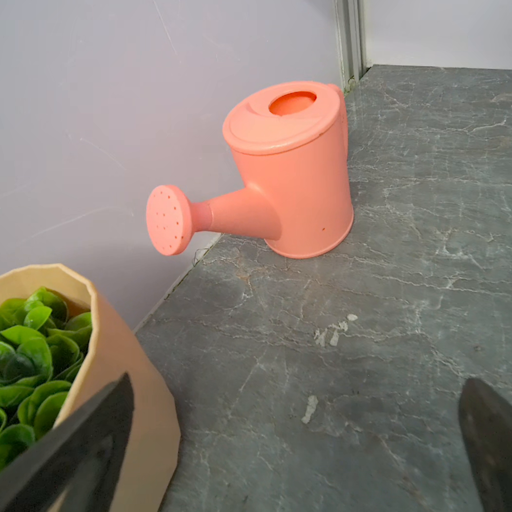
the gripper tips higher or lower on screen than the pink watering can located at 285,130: Lower.
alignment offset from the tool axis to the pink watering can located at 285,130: Right: 1mm / up: 32mm.
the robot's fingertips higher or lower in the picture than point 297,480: Higher.
